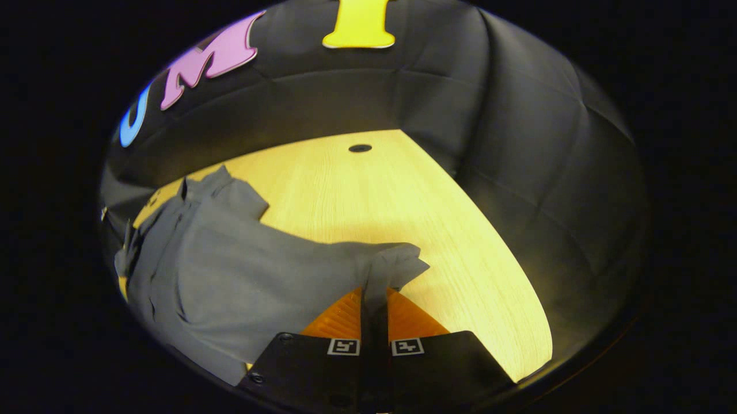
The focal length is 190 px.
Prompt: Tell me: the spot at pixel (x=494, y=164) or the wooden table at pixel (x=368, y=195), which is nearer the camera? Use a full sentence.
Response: Measured from the camera, the closer of the spot at pixel (x=494, y=164) and the wooden table at pixel (x=368, y=195) is the wooden table at pixel (x=368, y=195).

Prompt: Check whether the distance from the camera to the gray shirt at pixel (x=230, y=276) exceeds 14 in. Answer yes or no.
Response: no

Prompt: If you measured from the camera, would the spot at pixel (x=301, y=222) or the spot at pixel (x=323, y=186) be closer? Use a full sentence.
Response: The spot at pixel (x=301, y=222) and the spot at pixel (x=323, y=186) differ in depth, and the closer of them is the spot at pixel (x=301, y=222).

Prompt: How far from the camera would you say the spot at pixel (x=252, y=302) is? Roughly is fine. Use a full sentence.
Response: The depth of the spot at pixel (x=252, y=302) is 5 in.

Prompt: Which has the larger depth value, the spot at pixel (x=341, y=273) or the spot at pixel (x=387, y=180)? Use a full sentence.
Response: Given the spot at pixel (x=341, y=273) and the spot at pixel (x=387, y=180), the farther one from the lens is the spot at pixel (x=387, y=180).

